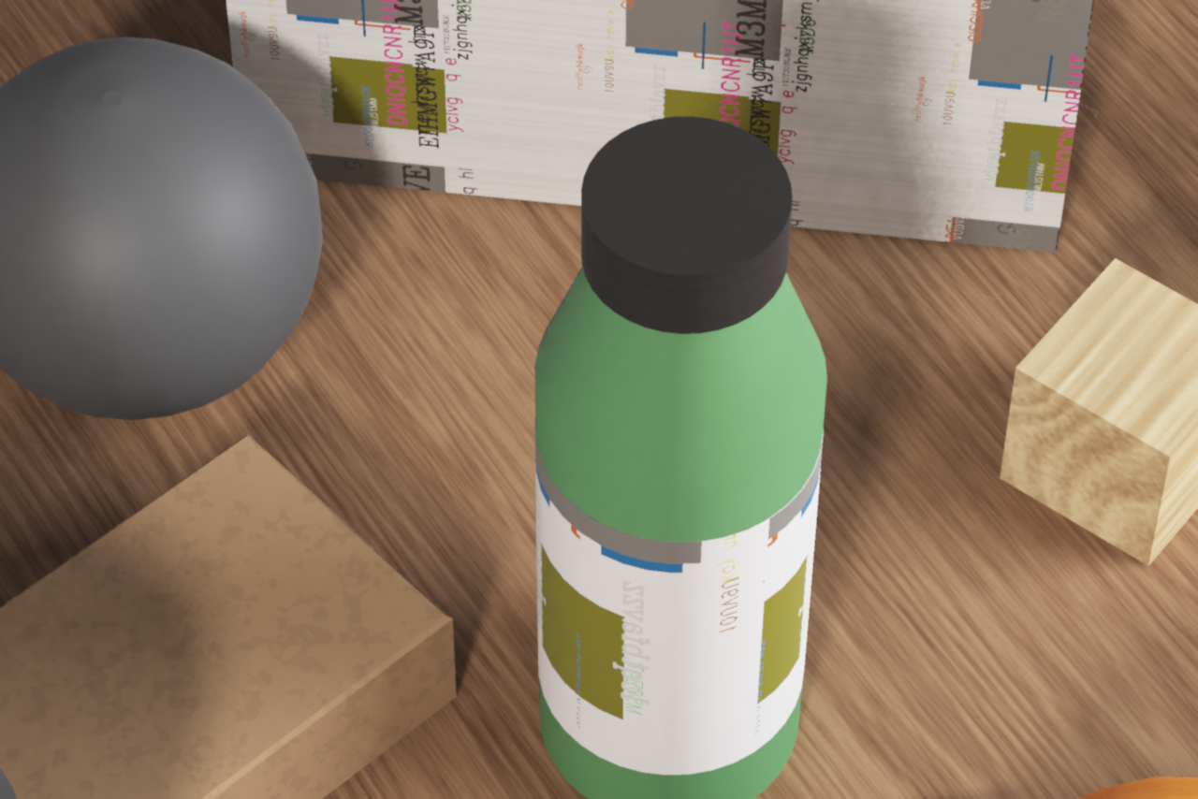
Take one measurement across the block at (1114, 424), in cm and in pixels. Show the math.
Real size ~ 4.4 cm
Edge pixels: (1061, 514), (1188, 299)
Size in the image = sqrt((1188 - 1061)**2 + (514 - 299)**2) = 250 px
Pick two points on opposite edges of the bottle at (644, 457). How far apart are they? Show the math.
Real size ~ 4.3 cm
Edge pixels: (535, 457), (821, 457)
Size in the image = 821 - 535 = 286 px
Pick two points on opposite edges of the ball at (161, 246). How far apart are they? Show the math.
Real size ~ 6.5 cm
Edge pixels: (161, 41), (161, 416)
Size in the image = 416 - 41 = 375 px
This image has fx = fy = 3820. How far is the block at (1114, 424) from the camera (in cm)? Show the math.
Distance from the camera = focal length * real size / size in the image = 3820 * 4.4 / 250 = 67.2 cm
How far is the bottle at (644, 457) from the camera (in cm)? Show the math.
Distance from the camera = focal length * real size / size in the image = 3820 * 4.3 / 286 = 57.4 cm
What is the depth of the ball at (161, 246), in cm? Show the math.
Distance from the camera = focal length * real size / size in the image = 3820 * 6.5 / 375 = 66.2 cm
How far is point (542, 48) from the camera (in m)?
0.683
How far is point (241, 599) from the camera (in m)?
0.630
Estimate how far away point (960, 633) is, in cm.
65.6
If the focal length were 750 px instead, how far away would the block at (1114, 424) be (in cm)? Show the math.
Distance from the camera = focal length * real size / size in the image = 750 * 4.4 / 250 = 13.2 cm
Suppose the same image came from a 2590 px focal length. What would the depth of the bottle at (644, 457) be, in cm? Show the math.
Distance from the camera = focal length * real size / size in the image = 2590 * 4.3 / 286 = 38.9 cm
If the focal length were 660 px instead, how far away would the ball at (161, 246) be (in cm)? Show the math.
Distance from the camera = focal length * real size / size in the image = 660 * 6.5 / 375 = 11.4 cm
